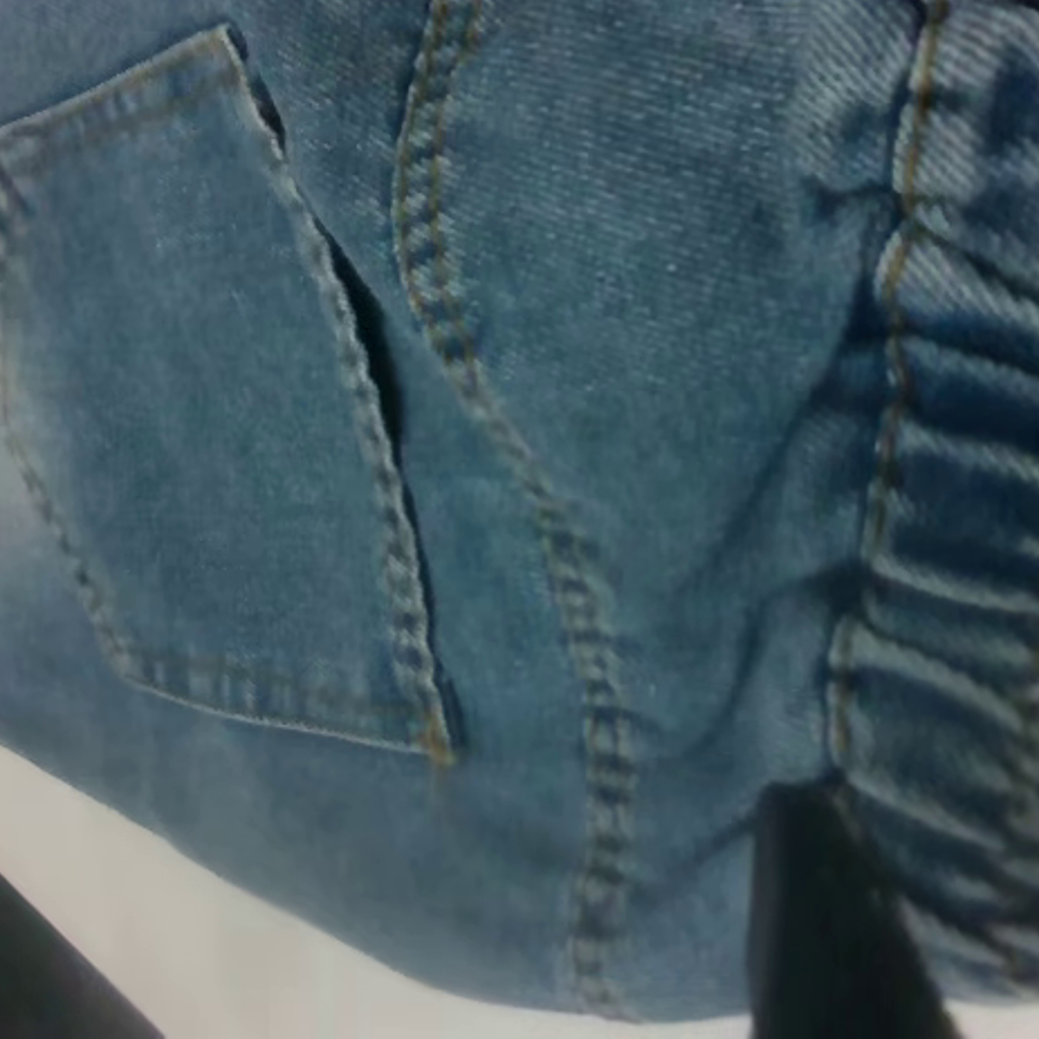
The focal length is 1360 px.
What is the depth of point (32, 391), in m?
0.296
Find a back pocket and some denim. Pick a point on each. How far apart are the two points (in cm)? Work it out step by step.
Back pocket: at (187, 398), depth ≈ 25.6 cm
Denim: at (461, 423), depth ≈ 19.9 cm
Difference across the image ≈ 5.4 cm
Depth difference = 25.6 − 19.9 = 5.7 cm
Straight-line distance = √(difference across the image² + depth difference²) = √(5.4² + 5.7²) = 7.9 cm
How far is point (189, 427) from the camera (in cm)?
25.9
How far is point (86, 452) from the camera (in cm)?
28.7
